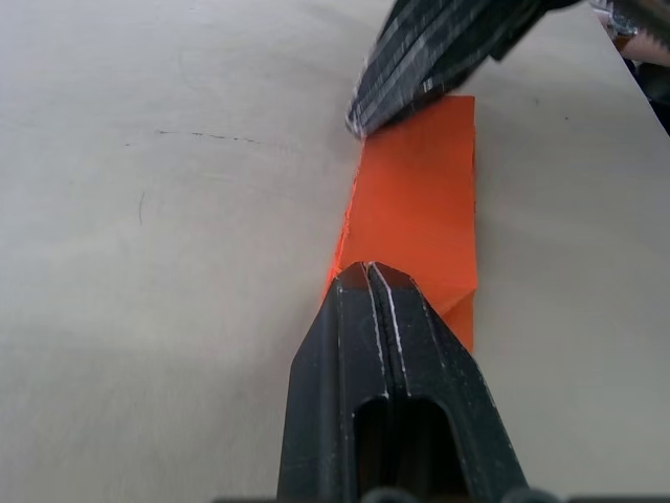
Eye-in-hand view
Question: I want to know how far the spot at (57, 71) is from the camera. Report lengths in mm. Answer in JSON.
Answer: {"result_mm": 153}

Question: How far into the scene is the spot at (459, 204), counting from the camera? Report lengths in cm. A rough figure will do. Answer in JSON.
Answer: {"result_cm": 12}

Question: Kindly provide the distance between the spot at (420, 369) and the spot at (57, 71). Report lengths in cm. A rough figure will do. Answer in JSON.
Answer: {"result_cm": 17}

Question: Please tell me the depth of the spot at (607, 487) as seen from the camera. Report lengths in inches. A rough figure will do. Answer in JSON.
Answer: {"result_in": 4}

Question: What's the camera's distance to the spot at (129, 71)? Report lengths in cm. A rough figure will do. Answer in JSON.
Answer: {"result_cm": 16}

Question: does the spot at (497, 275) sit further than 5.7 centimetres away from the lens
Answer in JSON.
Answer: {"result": true}

